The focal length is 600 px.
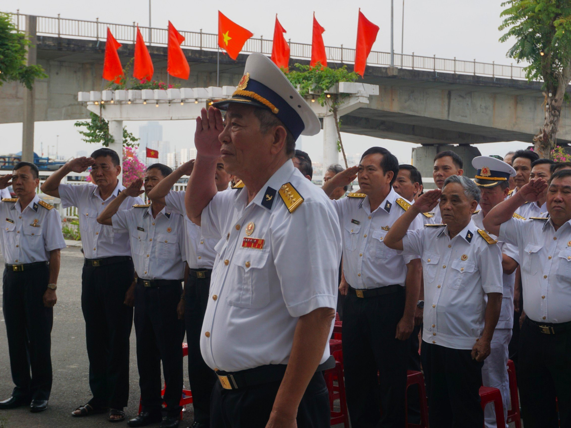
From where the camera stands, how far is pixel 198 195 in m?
2.53

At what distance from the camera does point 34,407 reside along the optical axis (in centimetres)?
463

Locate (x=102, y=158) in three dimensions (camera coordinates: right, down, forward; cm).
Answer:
(-151, -46, 492)

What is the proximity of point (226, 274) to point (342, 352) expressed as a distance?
2.31 meters

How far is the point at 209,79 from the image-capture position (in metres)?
20.6

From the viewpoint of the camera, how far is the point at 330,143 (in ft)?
45.2

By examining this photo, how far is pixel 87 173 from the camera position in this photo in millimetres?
19538

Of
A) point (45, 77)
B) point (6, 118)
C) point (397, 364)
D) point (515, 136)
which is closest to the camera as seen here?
point (397, 364)

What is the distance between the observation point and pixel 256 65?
220 centimetres

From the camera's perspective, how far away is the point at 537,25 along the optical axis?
14.1 metres

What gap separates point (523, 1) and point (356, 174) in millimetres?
11939

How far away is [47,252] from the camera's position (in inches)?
195

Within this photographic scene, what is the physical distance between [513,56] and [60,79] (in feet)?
45.9

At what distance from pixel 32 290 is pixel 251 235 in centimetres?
333

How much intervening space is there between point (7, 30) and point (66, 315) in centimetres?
1150

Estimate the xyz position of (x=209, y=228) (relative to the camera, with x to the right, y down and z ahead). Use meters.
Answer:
(-0.33, 0.06, 2.60)

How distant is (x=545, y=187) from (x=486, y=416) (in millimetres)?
1579

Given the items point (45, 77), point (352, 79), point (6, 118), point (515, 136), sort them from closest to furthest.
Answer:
1. point (352, 79)
2. point (45, 77)
3. point (6, 118)
4. point (515, 136)

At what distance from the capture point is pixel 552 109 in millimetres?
14741

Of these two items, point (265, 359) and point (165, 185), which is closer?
point (265, 359)

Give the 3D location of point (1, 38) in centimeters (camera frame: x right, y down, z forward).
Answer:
(-772, -477, 1611)

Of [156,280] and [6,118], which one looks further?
[6,118]

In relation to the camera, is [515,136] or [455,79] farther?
[515,136]
